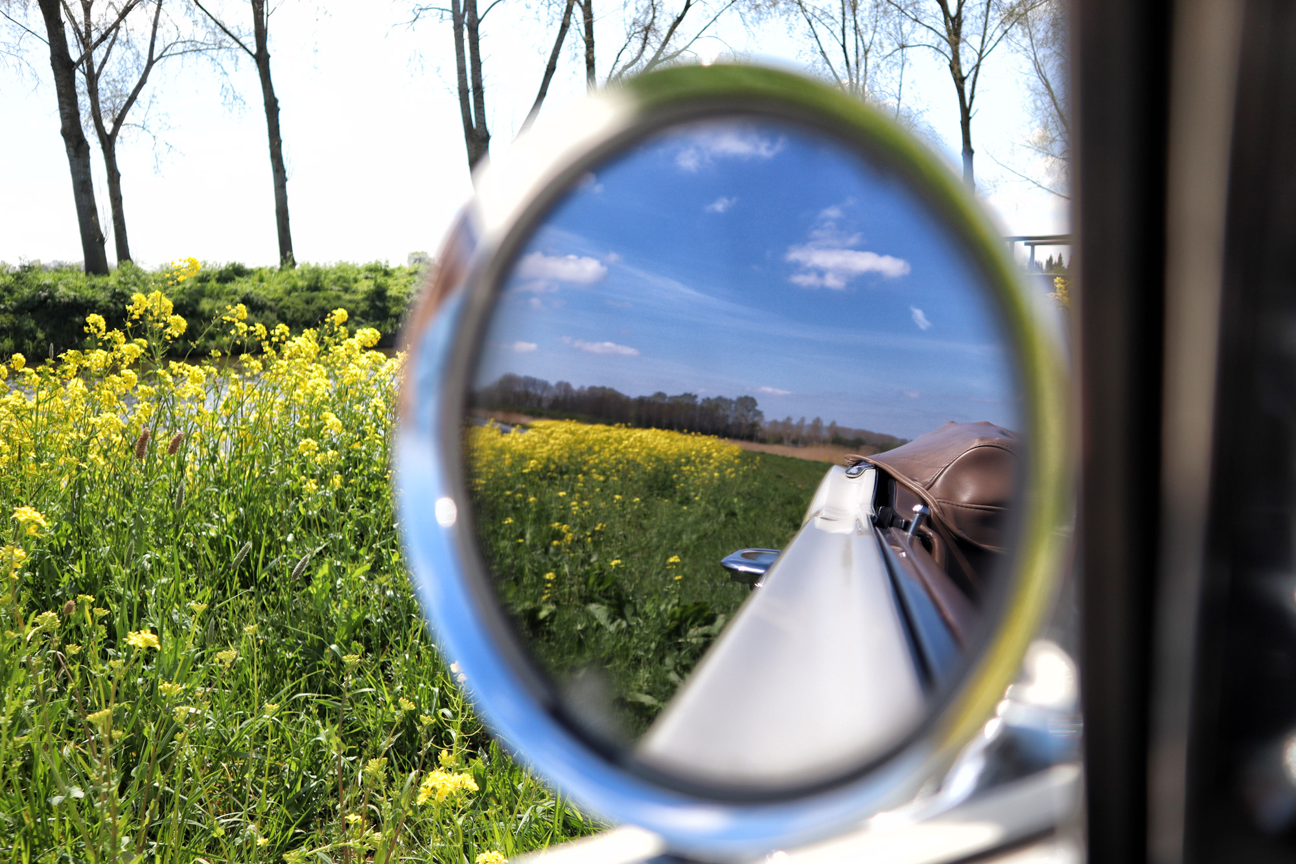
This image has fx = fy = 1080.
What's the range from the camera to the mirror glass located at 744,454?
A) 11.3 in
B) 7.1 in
B
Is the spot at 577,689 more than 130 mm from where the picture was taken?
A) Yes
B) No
A
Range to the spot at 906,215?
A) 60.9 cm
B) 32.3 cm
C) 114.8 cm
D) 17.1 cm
D
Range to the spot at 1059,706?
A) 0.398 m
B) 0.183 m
B
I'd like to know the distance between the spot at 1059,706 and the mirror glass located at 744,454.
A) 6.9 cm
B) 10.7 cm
A
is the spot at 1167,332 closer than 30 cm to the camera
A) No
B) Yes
B
